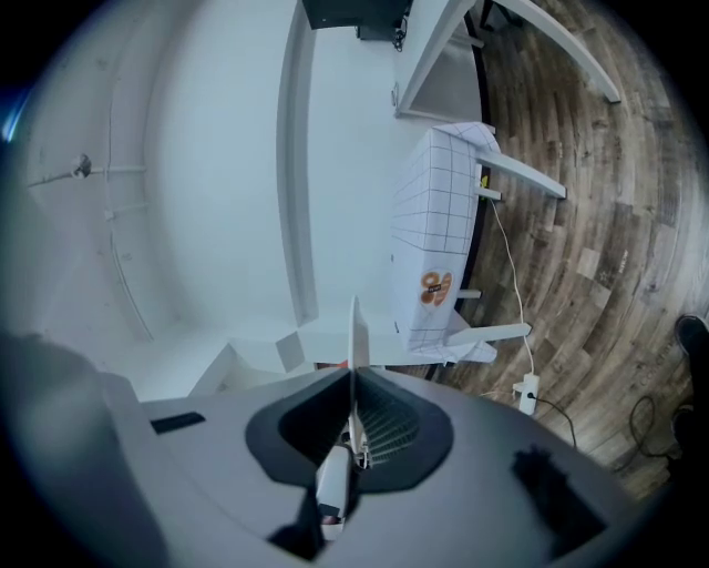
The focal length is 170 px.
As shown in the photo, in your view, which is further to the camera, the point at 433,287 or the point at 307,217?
the point at 307,217

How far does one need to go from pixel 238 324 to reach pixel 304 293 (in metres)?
0.609

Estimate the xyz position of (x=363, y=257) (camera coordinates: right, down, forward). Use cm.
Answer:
(6.0, -15.0, 108.7)

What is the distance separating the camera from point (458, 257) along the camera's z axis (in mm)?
480

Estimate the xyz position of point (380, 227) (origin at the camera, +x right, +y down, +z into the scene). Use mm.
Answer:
(160, -328, 1006)

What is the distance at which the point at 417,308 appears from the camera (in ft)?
1.783

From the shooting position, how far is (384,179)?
2.912 feet

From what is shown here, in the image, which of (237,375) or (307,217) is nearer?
(307,217)

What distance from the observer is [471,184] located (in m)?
0.410

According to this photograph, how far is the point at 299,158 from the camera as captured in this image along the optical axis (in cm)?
83.6

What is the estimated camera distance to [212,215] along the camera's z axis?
82.7cm

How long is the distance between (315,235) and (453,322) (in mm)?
918

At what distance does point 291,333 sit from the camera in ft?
3.838

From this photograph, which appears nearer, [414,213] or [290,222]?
[414,213]

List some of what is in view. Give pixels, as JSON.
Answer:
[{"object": "plate", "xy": [355, 327]}]

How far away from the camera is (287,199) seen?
3.066 ft

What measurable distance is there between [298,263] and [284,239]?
213mm

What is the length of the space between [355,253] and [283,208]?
1.731ft
